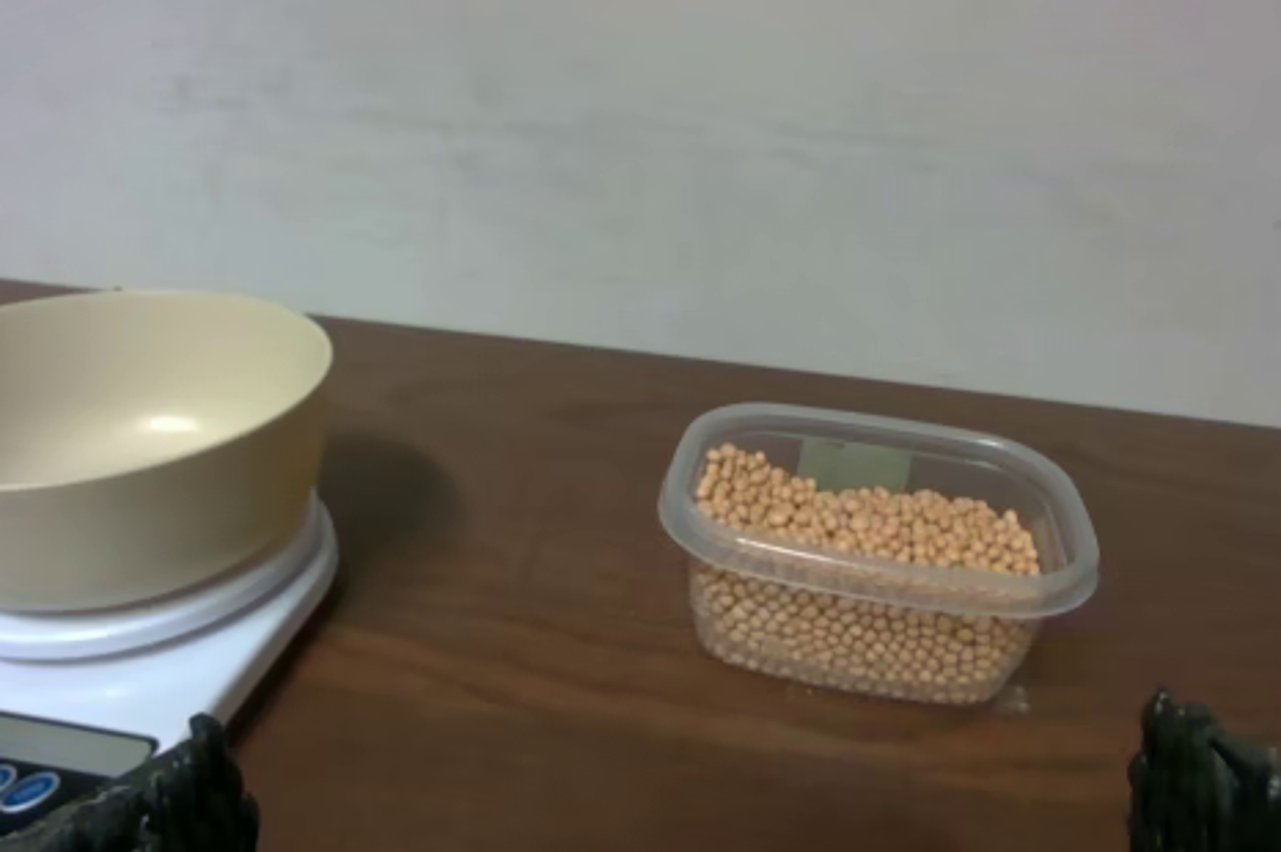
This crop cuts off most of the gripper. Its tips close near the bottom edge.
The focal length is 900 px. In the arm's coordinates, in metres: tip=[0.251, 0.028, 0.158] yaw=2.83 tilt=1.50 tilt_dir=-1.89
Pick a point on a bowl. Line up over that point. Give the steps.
Bowl: pixel (64, 443)
Spot straight below the gripper: below the picture
Offset right in the picture ≈ -0.253 m
Offset up in the picture ≈ 0.271 m
Picture right, in the arm's axes = (cos(yaw), sin(yaw)) = (cos(2.83), sin(2.83)) = (-0.952, 0.307)
Picture up, in the arm's axes = (-sin(yaw), cos(yaw)) = (-0.307, -0.952)
Move = offset right * picture right + offset up * picture up = -0.253 * (-0.952, 0.307) + 0.271 * (-0.307, -0.952) = (0.158, -0.336) m
Goal = tip + move = (0.251, 0.028) + (0.158, -0.336) = (0.409, -0.308) m
Distance to move = sqrt(0.158^2 + (-0.336)^2) = 0.371 m
Lined up already (within 0.02 m)? 0.371 >= 0.02, so no
